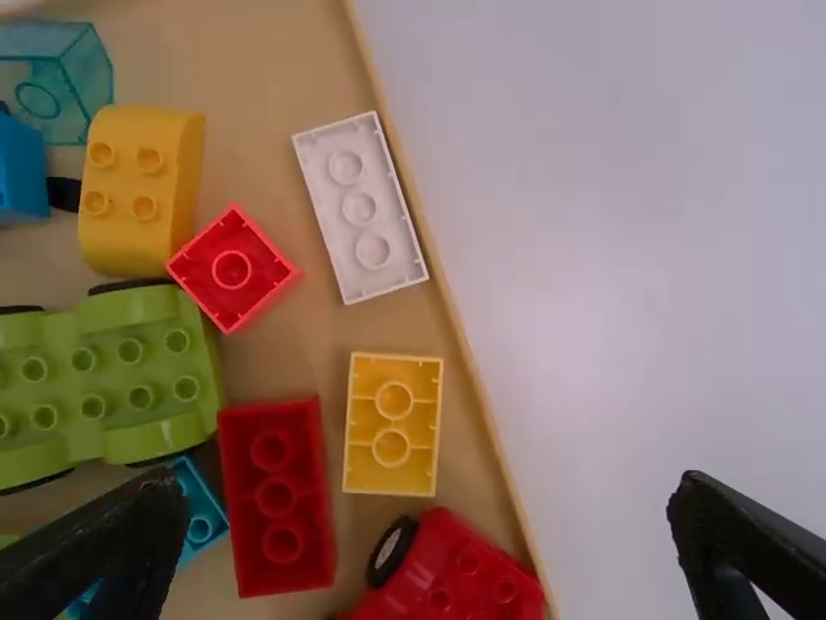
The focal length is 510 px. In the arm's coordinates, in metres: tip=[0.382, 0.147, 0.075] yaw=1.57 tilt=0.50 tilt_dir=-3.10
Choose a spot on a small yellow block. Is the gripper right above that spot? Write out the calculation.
Small yellow block: pixel (394, 424)
Where the gripper would land: (431, 424)
Gap right in the image: about -0.013 m
Gap up in the image: about 0.000 m
Image right, in the arm's axes = (cos(yaw), sin(yaw)) = (cos(1.57), sin(1.57)) = (0.001, 1.000)
Image up, in the arm's axes = (-sin(yaw), cos(yaw)) = (-1.000, 0.001)
Move = gap right * image right + gap up * image up = -0.013 * (0.001, 1.000) + 0.000 * (-1.000, 0.001) = (0.000, -0.013) m
New position = tip + move = (0.382, 0.147) + (0.000, -0.013) = (0.382, 0.134) m
Distance to move = sqrt(0.000^2 + (-0.013)^2) = 0.013 m
Lined up (within 0.02 m)? 0.013 < 0.02, so yes
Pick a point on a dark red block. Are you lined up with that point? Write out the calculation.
Dark red block: pixel (278, 494)
Where the gripper would land: (431, 424)
Gap right in the image: about -0.053 m
Gap up in the image: about -0.024 m
Image right, in the arm's axes = (cos(yaw), sin(yaw)) = (cos(1.57), sin(1.57)) = (0.001, 1.000)
Image up, in the arm's axes = (-sin(yaw), cos(yaw)) = (-1.000, 0.001)
Move = gap right * image right + gap up * image up = -0.053 * (0.001, 1.000) + (-0.024) * (-1.000, 0.001) = (0.024, -0.053) m
New position = tip + move = (0.382, 0.147) + (0.024, -0.053) = (0.406, 0.094) m
Distance to move = sqrt(0.024^2 + (-0.053)^2) = 0.058 m
Lined up (within 0.02 m)? 0.058 >= 0.02, so no
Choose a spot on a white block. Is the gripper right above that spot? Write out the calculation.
White block: pixel (359, 208)
Where the gripper would land: (431, 424)
Gap right in the image: about -0.026 m
Gap up in the image: about 0.077 m
Image right, in the arm's axes = (cos(yaw), sin(yaw)) = (cos(1.57), sin(1.57)) = (0.001, 1.000)
Image up, in the arm's axes = (-sin(yaw), cos(yaw)) = (-1.000, 0.001)
Move = gap right * image right + gap up * image up = -0.026 * (0.001, 1.000) + 0.077 * (-1.000, 0.001) = (-0.077, -0.026) m
New position = tip + move = (0.382, 0.147) + (-0.077, -0.026) = (0.305, 0.121) m
Distance to move = sqrt((-0.077)^2 + (-0.026)^2) = 0.081 m
Lined up (within 0.02 m)? 0.081 >= 0.02, so no
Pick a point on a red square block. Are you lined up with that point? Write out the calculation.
Red square block: pixel (234, 270)
Where the gripper would land: (431, 424)
Gap right in the image: about -0.067 m
Gap up in the image: about 0.053 m
Image right, in the arm's axes = (cos(yaw), sin(yaw)) = (cos(1.57), sin(1.57)) = (0.001, 1.000)
Image up, in the arm's axes = (-sin(yaw), cos(yaw)) = (-1.000, 0.001)
Move = gap right * image right + gap up * image up = -0.067 * (0.001, 1.000) + 0.053 * (-1.000, 0.001) = (-0.053, -0.067) m
New position = tip + move = (0.382, 0.147) + (-0.053, -0.067) = (0.329, 0.080) m
Distance to move = sqrt((-0.053)^2 + (-0.067)^2) = 0.085 m
Lined up (within 0.02 m)? 0.085 >= 0.02, so no
